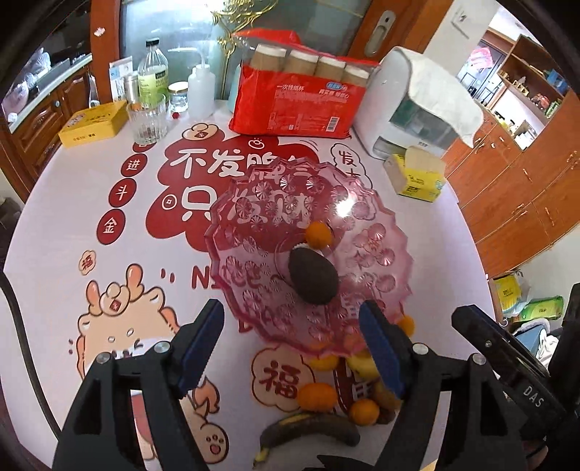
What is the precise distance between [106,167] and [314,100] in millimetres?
437

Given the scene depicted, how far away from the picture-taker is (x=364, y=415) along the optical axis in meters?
0.207

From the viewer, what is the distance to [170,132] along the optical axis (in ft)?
1.264

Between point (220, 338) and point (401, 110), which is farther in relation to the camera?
point (401, 110)

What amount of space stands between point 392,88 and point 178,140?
46.5cm

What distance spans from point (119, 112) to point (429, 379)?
0.626 m

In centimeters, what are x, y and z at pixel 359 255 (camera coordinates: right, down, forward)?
(10.9, 1.4, 33.3)

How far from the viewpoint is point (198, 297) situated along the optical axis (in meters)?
0.262

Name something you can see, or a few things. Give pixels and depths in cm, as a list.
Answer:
- tangerine (318,233): 31.5 cm
- pink bowl (377,254): 32.0 cm
- avocado (314,277): 25.8 cm

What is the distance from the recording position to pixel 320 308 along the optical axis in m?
0.281

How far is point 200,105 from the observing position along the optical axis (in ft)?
1.305

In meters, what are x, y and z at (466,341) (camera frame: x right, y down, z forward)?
(0.385, 0.206, 0.334)

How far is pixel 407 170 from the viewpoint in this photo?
0.438 metres

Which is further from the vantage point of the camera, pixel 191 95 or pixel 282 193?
pixel 191 95

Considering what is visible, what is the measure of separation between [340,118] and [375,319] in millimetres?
483

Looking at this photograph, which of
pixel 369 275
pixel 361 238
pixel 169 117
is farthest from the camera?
pixel 169 117

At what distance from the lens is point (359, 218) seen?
1.127 feet

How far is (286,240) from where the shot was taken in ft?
1.088
